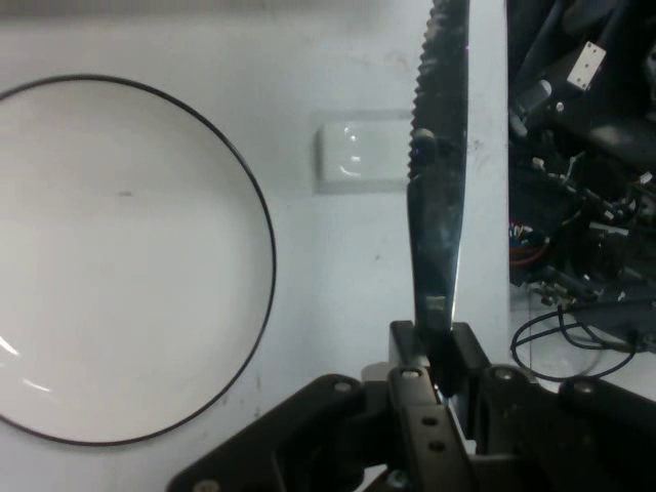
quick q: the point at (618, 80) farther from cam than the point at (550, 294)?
no
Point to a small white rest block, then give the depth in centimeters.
(359, 154), 31.2 cm
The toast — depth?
no toast visible
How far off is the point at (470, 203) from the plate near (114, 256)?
~18.6 cm
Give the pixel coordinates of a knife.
(440, 175)
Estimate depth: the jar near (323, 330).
no jar visible
